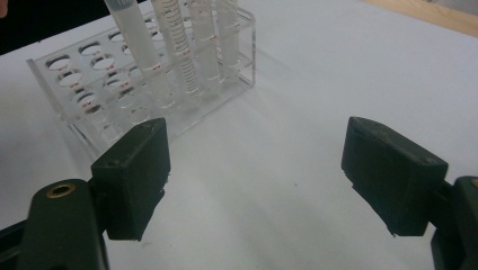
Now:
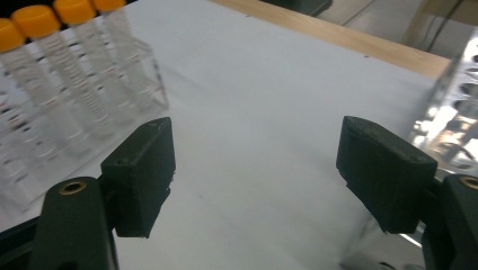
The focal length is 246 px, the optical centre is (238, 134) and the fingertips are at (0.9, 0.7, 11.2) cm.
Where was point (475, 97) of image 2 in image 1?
out of view
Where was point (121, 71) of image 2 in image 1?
[220, 41]
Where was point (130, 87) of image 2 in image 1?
[222, 60]
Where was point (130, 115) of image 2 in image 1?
[216, 90]
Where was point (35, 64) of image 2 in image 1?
[147, 26]
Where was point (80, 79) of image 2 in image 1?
[184, 46]
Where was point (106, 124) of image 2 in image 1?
[196, 97]
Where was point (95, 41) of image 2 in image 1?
[204, 5]
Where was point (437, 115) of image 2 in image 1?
out of view
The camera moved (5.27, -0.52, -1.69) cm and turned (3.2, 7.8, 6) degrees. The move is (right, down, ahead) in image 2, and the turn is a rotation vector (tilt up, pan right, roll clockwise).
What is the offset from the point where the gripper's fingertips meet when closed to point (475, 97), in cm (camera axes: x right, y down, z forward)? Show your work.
Match in image 1: out of view, so can't triangulate
Depth by eye: about 16.7 cm
Right of the camera = (x - centre x) * depth / focal length = (475 - 238) * 16.7 / 246 = 16.1 cm
Down from the camera = (y - centre y) * depth / focal length = (97 - 134) * 16.7 / 246 = -2.5 cm
Offset = (right, down, depth) - fingertips = (16.1, -2.5, 16.7) - (0.9, 0.7, 11.2) = (15.2, -3.2, 5.5) cm
Between the fingers? no
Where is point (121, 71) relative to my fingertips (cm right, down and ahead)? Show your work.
Match in image 1: (220, 41)
Lens distortion: small
Corrected for the turn = (220, 41) rotated by (-3.2, -7.8, -6) degrees = (177, 59)
Disparity in x = 177 - 121 = 56 px
Pixels from centre = 177 - 238 = -61 px
Depth = (focal length * move right - pixels from centre * move ahead) / disparity = (246 * 5.27 - (-61) * (-1.69)) / 56 = (1296.42 - 103.09) / 56 = 1193.33 / 56 = 21.3 cm
Right of the camera: about -10.3 cm
Down from the camera: about -5.6 cm
Offset = (right, down, depth) - fingertips = (-10.3, -5.6, 21.3) - (0.9, 0.7, 11.2) = (-11.2, -6.3, 10.1) cm
Between the fingers? no
